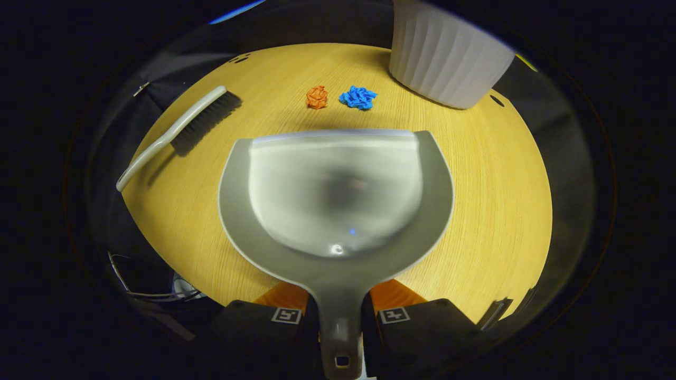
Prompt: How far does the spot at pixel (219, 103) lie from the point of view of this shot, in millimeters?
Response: 169 millimetres

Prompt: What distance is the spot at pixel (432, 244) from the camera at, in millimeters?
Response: 101 millimetres

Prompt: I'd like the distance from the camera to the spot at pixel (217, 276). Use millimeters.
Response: 132 millimetres

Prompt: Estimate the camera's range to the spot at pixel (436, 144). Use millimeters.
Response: 140 millimetres

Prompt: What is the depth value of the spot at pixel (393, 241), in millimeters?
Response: 140 millimetres

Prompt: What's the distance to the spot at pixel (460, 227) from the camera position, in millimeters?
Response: 149 millimetres

